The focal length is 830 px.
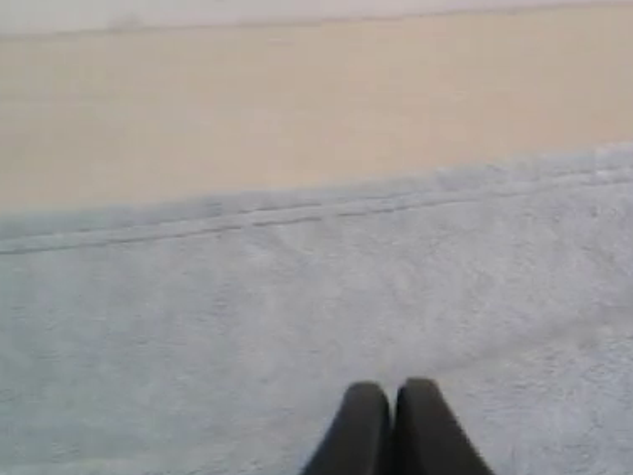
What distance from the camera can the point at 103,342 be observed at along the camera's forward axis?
0.342 m

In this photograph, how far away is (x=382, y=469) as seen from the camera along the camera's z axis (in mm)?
91

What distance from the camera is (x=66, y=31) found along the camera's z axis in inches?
20.16

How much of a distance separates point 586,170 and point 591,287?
6.6 centimetres

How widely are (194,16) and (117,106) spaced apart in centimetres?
8.3

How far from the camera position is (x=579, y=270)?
0.328 metres

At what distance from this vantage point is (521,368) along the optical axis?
0.990 feet

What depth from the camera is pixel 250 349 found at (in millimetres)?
328

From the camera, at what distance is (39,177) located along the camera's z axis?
0.419m

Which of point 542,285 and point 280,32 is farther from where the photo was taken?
point 280,32

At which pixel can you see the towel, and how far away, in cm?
[622,357], 29.8 cm

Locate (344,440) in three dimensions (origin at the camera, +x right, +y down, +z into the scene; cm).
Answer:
(0.3, 2.4, 9.7)

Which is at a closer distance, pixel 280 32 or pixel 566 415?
pixel 566 415

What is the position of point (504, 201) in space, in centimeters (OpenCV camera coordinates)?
(8.3, -1.6, 35.9)

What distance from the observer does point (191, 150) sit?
0.417 m

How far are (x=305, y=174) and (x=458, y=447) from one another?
11.91 inches

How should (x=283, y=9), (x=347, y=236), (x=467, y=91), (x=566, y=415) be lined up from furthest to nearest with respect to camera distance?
(x=283, y=9) → (x=467, y=91) → (x=347, y=236) → (x=566, y=415)

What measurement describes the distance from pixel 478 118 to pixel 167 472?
0.217 meters
